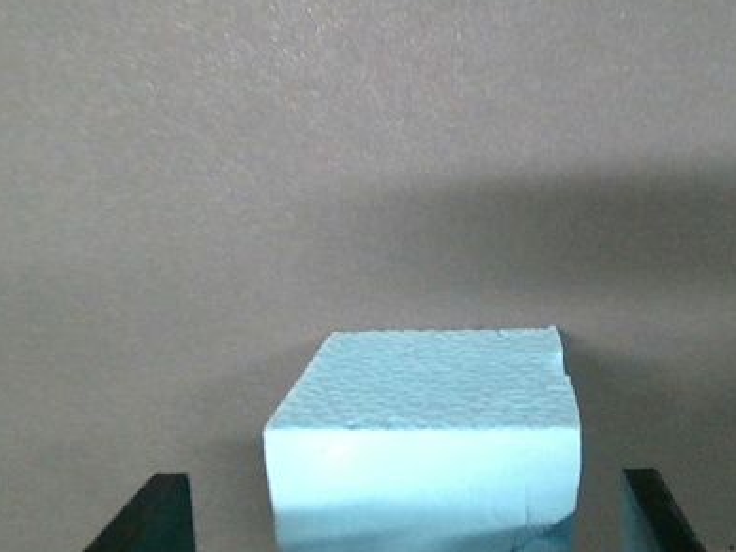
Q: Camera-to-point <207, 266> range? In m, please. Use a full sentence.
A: Judging by eye, point <207, 266> is 0.194 m from the camera.
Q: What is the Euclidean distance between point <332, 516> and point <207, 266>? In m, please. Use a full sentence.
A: A straight line from point <332, 516> to point <207, 266> would be 0.085 m long.
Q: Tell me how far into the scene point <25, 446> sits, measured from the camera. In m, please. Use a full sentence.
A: Seen from the camera, point <25, 446> lies at a depth of 0.214 m.
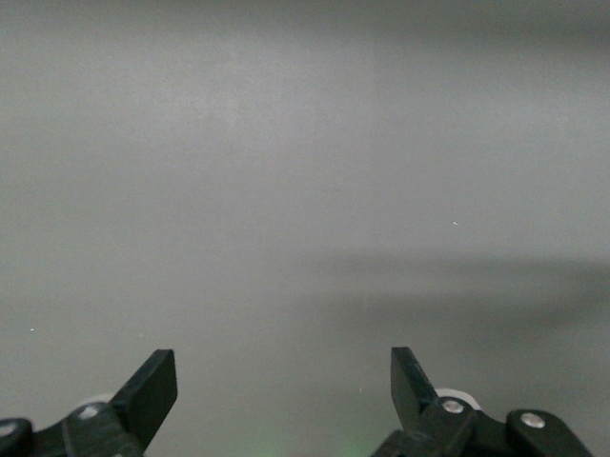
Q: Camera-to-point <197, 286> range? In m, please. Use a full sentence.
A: Judging by eye, point <197, 286> is 0.610 m from the camera.
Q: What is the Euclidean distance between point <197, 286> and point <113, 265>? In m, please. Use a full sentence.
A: A straight line from point <197, 286> to point <113, 265> would be 0.141 m long.
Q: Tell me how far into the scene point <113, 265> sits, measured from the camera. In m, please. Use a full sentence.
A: Seen from the camera, point <113, 265> lies at a depth of 0.604 m.
